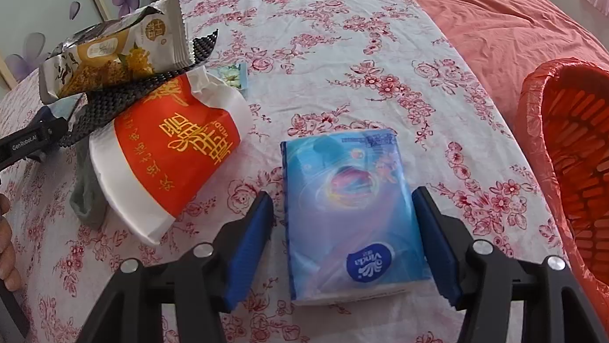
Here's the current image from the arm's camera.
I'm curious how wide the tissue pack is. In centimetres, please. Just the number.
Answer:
5.1
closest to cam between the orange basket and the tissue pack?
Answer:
tissue pack
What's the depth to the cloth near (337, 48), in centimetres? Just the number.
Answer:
20.3
